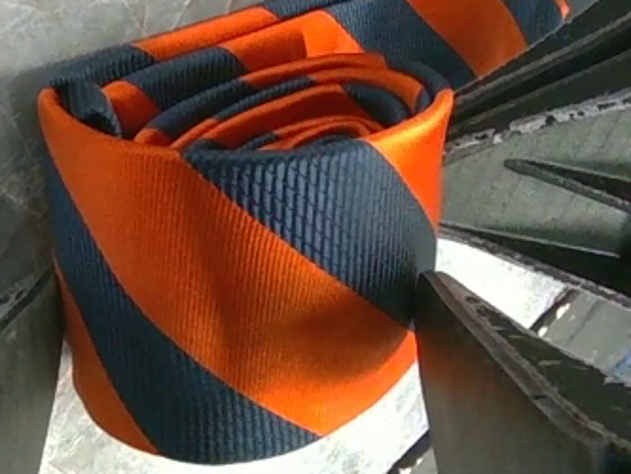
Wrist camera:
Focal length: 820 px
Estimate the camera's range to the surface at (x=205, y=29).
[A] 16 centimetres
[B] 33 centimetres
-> [A] 16 centimetres
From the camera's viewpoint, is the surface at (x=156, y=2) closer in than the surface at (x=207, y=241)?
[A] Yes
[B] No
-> [B] No
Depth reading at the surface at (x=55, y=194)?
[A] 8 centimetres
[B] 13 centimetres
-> [B] 13 centimetres
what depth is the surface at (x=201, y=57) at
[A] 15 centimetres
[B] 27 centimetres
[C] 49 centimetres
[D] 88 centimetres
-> [A] 15 centimetres
